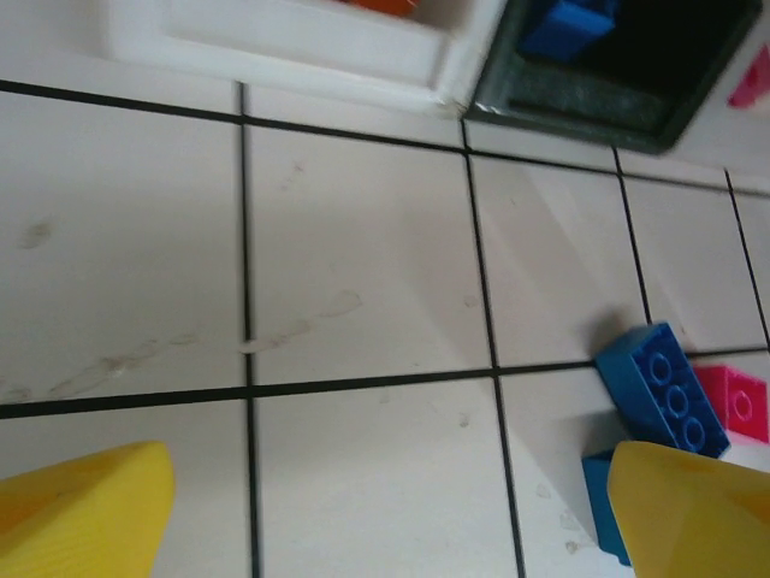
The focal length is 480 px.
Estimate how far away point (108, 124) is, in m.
0.158
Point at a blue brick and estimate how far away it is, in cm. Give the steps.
Location: (662, 384)
Edges: (624, 420), (697, 381)
Apparent size = sqrt((697 - 624)^2 + (420 - 381)^2) = 83 px
True size ≈ 3.7 cm
Distance from the camera = focal length * true size / apparent size = 480 * 3.7 / 83 = 21.4 cm
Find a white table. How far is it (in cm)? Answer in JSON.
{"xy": [362, 265], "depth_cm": 18.4}
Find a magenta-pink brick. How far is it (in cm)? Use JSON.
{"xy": [741, 403], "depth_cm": 22.7}
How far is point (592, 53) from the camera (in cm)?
26.1
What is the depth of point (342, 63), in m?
0.159
